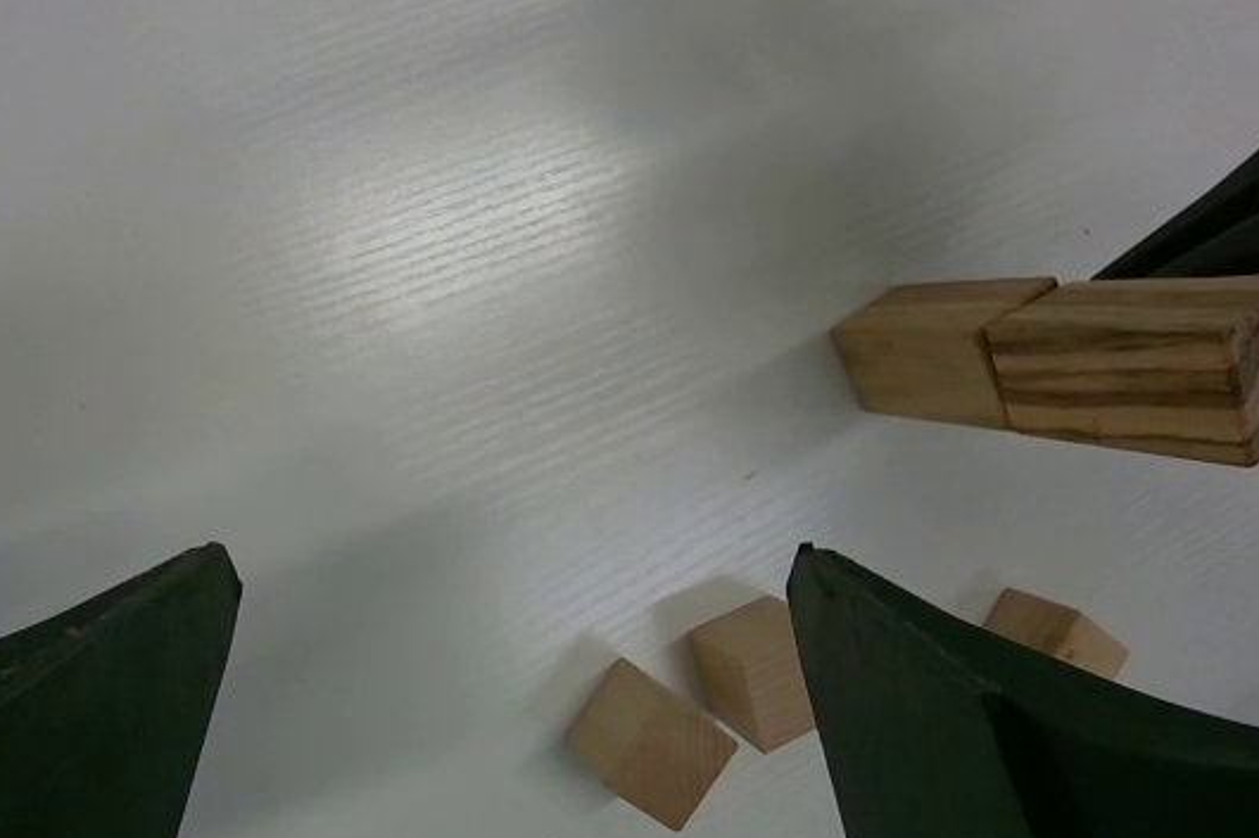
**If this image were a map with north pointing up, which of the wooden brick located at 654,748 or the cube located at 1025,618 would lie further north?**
The cube

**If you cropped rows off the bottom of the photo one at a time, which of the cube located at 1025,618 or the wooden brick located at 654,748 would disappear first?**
The wooden brick

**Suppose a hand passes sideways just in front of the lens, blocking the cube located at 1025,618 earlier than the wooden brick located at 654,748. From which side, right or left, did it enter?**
Right

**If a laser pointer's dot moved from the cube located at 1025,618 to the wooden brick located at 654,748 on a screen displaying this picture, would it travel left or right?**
Left

